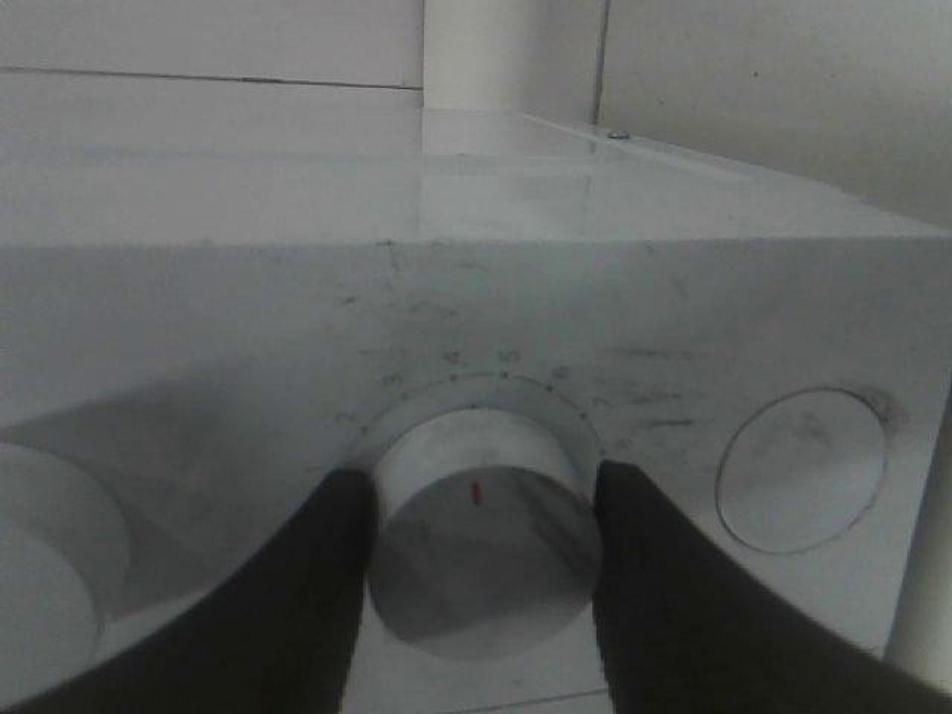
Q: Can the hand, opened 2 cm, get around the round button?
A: nope
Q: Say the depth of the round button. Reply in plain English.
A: Seen from the camera, the round button lies at a depth of 14.1 cm.
